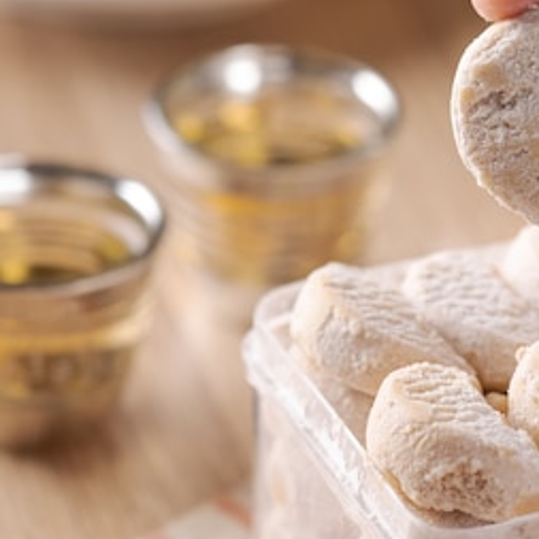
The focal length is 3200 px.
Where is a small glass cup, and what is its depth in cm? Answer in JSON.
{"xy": [273, 158], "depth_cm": 80.4}
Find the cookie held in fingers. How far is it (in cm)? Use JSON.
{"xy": [529, 116], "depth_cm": 57.0}
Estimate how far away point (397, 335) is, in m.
0.60
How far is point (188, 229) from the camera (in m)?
0.79
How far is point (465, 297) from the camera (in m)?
0.63
